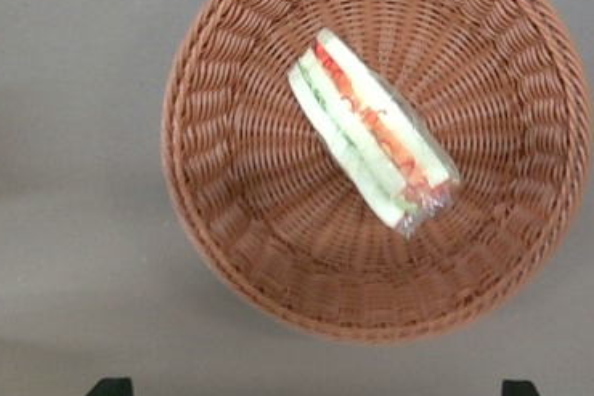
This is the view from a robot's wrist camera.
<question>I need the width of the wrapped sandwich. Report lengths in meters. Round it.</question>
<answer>~0.06 metres</answer>
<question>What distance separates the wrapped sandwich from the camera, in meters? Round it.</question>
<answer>~0.36 metres</answer>
